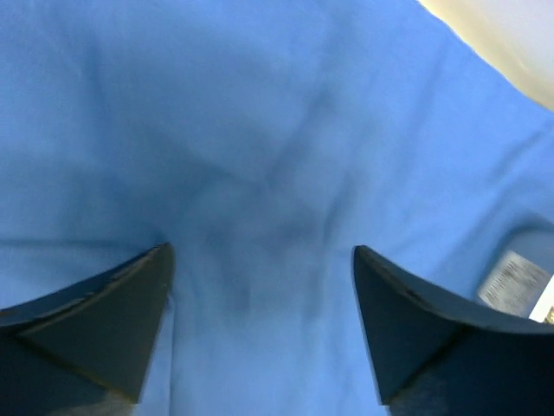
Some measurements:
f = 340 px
Which sits closer to the camera, the blurred label at column 512, row 286 or pixel column 333, row 52, in this frame?
pixel column 333, row 52
What depth would a depth sensor at the camera report for pixel column 254, row 251? Roughly is fine.
7 in
Who's farther from the camera here, pixel column 404, row 140 or pixel column 78, row 198?
pixel column 404, row 140
quick check: pixel column 253, row 271 or pixel column 515, row 263 closer to cam?
pixel column 253, row 271
what depth is pixel column 361, row 133 at
Roughly is fine.
7 in
